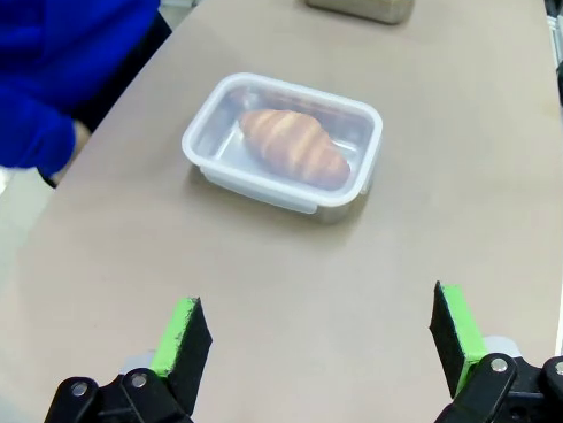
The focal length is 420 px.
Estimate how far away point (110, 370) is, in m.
0.342
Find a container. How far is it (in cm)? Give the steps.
Location: (214, 139)
Edges: (196, 115), (372, 171)
Size in the image = √((372 − 196)² + (171 − 115)²) = 185 px
True size ≈ 19.4 cm
Distance from the camera = focal length × true size / size in the image = 420 × 19.4 / 185 = 44.0 cm
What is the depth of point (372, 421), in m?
0.326
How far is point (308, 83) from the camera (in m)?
0.546
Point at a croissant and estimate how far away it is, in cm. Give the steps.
Location: (288, 139)
Edges: (240, 126), (346, 162)
Size in the image = √((346 − 240)² + (162 − 126)²) = 112 px
True size ≈ 12.7 cm
Distance from the camera = focal length × true size / size in the image = 420 × 12.7 / 112 = 47.6 cm
